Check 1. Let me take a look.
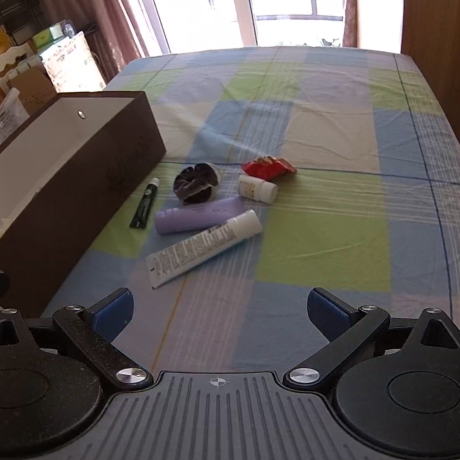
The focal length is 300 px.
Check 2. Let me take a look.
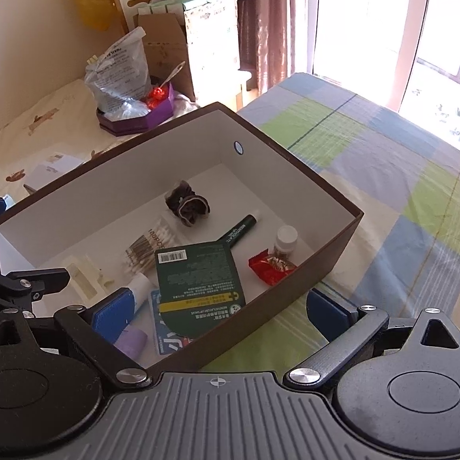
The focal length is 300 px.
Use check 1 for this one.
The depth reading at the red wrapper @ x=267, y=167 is three hundred seventy-six millimetres.
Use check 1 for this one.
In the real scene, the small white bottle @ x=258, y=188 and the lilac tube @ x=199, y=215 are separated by eighty millimetres, point to point.
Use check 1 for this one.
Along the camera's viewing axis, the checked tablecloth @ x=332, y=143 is four hundred seventeen millimetres out.
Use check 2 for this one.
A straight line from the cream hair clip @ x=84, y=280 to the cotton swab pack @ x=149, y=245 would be ninety-six millimetres long.
